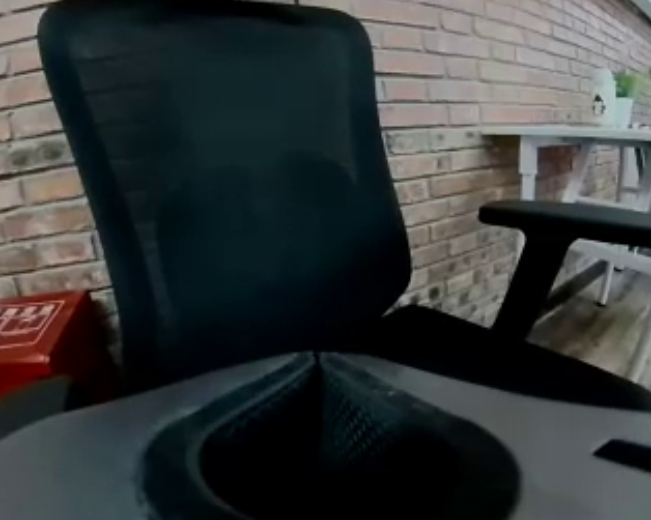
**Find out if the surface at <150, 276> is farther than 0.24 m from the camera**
yes

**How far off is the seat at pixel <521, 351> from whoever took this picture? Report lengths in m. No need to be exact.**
0.45 m

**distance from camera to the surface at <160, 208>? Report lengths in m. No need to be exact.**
0.36 m

